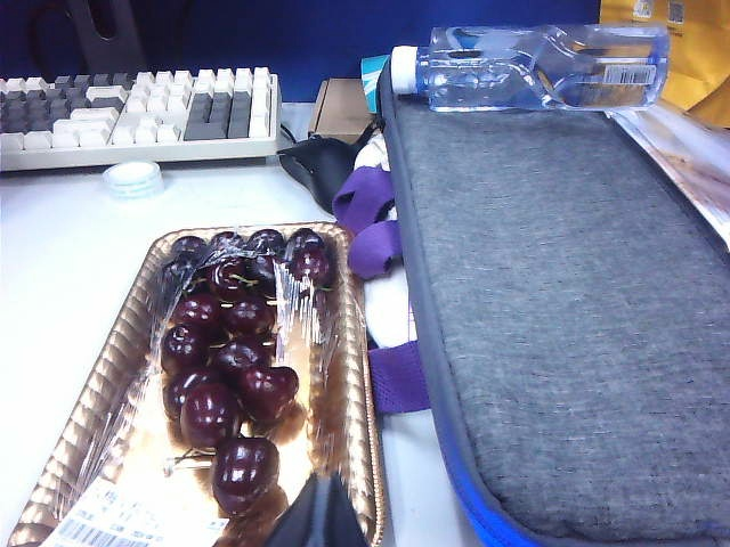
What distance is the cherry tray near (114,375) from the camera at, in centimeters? 26.5 cm
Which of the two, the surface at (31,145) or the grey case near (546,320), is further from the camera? The surface at (31,145)
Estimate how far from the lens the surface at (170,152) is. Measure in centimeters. 47.0 cm
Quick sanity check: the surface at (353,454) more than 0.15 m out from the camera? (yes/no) Yes
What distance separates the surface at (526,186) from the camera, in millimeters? 297 mm
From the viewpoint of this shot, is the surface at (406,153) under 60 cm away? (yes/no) Yes
